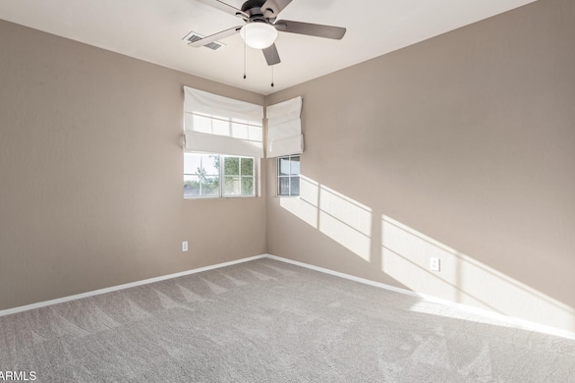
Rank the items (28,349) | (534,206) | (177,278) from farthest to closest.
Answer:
(177,278)
(534,206)
(28,349)

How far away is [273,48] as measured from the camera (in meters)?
2.69

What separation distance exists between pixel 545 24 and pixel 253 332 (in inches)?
132

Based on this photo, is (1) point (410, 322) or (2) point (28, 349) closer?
(2) point (28, 349)

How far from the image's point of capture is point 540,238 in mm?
2597

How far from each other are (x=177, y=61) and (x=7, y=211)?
2.28 metres

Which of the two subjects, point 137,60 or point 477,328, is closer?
point 477,328

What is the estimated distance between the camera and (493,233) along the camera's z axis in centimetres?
283

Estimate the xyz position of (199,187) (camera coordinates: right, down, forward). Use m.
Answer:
(-1.20, -0.06, 4.28)

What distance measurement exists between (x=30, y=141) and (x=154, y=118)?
49.0 inches

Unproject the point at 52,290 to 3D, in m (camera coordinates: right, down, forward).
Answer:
(-2.26, 0.95, 3.04)

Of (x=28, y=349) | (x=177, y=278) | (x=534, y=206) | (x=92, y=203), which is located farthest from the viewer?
(x=177, y=278)

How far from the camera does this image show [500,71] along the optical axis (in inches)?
109

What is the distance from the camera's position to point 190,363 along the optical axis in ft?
6.77

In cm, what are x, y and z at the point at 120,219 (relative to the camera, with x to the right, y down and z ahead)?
(-185, 31, 350)

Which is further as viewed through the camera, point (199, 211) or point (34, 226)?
point (199, 211)

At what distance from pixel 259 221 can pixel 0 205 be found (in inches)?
120

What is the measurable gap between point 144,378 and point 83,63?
304cm

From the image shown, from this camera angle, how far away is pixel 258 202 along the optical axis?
194 inches

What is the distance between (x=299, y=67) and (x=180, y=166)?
1937mm

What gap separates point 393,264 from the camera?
3.52 m

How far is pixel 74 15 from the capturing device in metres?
2.70

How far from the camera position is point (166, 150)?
12.8 feet
